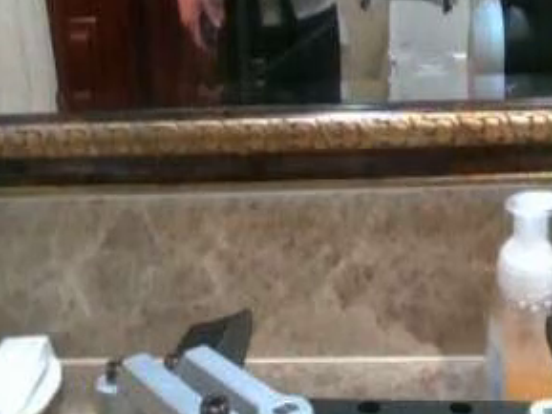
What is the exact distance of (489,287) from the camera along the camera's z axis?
0.519 meters

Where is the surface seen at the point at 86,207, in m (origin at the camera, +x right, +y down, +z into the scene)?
(-0.163, -0.002, 0.580)

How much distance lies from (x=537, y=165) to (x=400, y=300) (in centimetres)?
14.7

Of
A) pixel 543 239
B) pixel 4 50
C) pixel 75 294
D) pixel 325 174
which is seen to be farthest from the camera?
pixel 4 50

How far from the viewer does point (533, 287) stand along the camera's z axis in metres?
0.398

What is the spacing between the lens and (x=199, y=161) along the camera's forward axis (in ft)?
1.795

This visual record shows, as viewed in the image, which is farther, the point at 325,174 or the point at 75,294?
the point at 75,294

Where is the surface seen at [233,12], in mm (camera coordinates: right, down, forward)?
(-97, -358, 1509)

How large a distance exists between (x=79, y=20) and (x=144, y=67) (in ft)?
0.673

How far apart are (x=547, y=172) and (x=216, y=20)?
107.3 centimetres

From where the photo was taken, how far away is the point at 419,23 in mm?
2344

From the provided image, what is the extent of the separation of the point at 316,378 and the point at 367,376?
4.6 cm

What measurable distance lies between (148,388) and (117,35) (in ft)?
6.004

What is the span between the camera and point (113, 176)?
22.32 inches

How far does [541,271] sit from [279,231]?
230 millimetres

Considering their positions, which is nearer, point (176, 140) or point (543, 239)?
point (543, 239)

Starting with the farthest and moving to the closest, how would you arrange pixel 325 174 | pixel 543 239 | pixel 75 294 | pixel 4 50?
1. pixel 4 50
2. pixel 75 294
3. pixel 325 174
4. pixel 543 239

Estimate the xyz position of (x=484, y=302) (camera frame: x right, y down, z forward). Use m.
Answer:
(0.181, 0.062, 0.523)

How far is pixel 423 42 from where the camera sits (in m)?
2.383

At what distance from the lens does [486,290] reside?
520mm

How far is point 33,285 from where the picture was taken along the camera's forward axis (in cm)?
61.0

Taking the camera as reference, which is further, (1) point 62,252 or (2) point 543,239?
(1) point 62,252

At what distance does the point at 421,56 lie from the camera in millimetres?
2390
